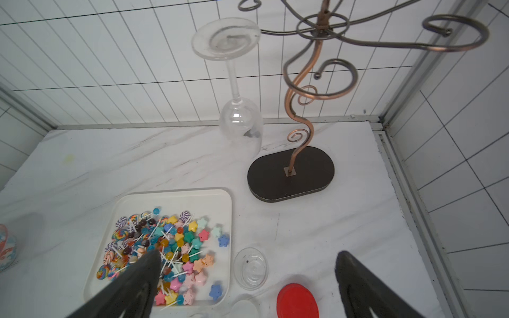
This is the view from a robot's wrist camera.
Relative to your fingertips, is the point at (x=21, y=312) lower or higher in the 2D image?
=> Lower.
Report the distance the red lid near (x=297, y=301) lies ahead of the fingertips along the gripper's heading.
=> Approximately 111 mm.
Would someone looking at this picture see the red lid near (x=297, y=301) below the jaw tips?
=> Yes.
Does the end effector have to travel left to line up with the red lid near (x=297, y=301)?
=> No.
